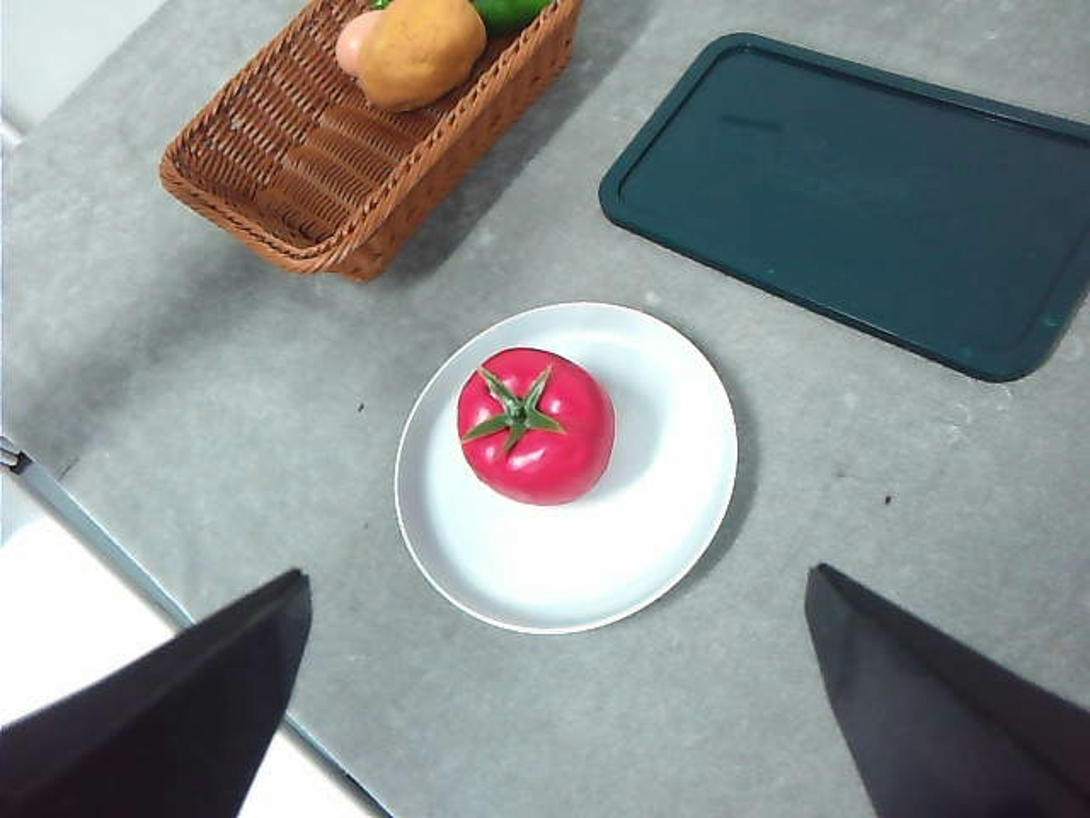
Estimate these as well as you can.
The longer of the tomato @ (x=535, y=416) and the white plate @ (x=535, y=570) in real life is the white plate.
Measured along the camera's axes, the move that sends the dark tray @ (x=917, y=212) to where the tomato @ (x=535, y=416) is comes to 8.2 inches to the left, 4.4 inches down and 2.3 inches back.
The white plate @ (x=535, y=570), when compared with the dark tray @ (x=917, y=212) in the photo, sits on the left.
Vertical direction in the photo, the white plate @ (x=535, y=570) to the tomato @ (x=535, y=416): up.
